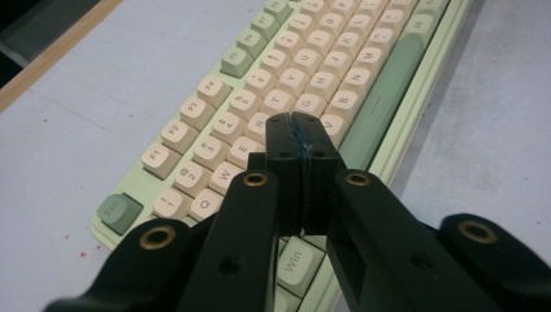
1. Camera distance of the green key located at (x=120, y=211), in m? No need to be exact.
around 0.16 meters
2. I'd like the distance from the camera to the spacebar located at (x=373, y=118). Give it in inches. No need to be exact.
around 6 inches
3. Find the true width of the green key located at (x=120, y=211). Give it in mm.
around 19 millimeters
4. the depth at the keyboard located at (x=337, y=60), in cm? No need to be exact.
around 18 centimeters
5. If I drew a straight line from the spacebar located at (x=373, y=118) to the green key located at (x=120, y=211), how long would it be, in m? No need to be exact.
around 0.15 meters
